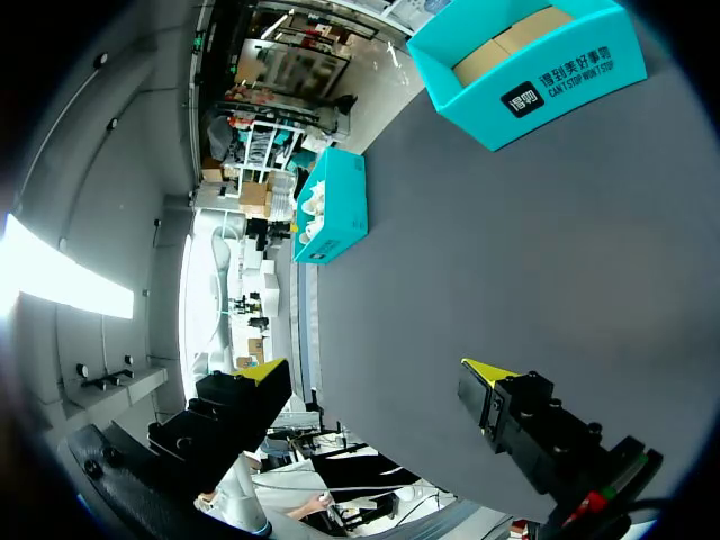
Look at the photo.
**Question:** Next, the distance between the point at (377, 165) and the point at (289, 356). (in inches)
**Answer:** 58.3

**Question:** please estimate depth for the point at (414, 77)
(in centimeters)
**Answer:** 173.7

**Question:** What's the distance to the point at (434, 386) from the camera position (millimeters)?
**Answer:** 427

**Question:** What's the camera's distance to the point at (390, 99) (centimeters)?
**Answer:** 209.5

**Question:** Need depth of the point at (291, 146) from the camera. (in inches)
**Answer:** 126.4

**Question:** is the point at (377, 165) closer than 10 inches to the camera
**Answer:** no

